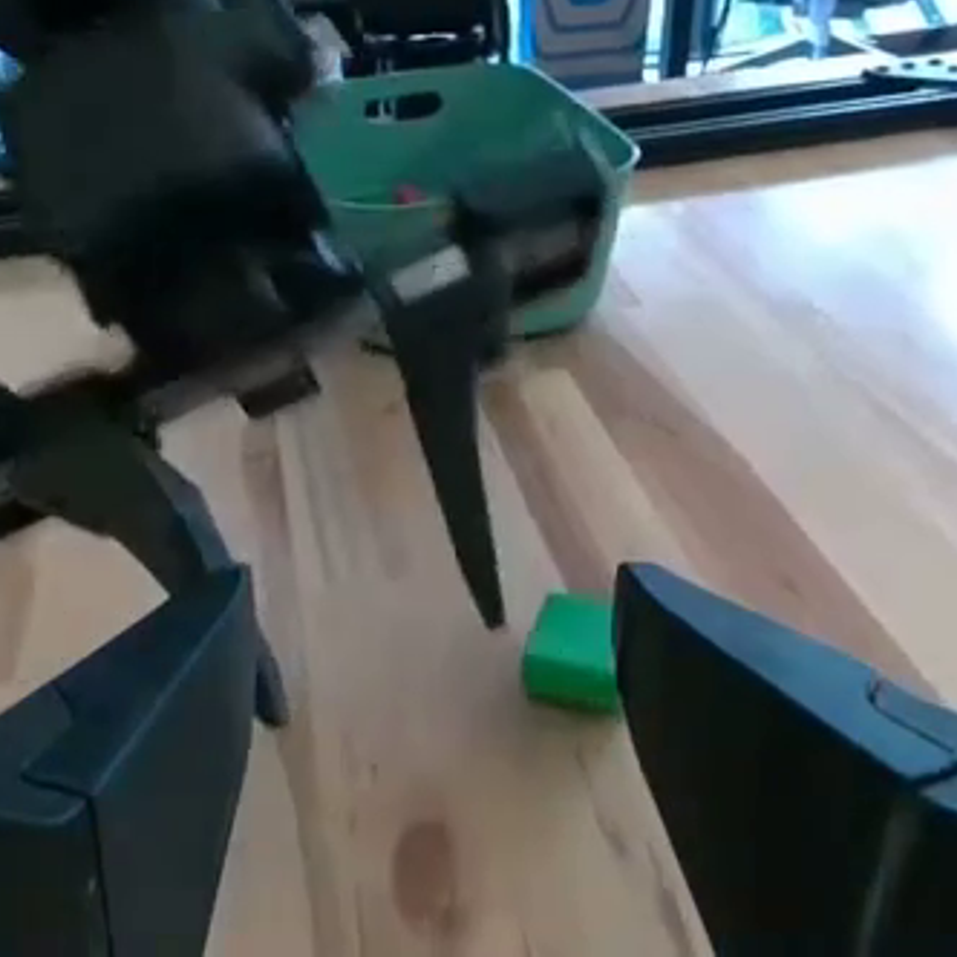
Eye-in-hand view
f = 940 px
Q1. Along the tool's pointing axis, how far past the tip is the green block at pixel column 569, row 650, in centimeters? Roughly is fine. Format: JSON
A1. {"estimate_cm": 14}

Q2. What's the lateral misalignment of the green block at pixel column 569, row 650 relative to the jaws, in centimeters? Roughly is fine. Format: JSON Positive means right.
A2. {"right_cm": 5}

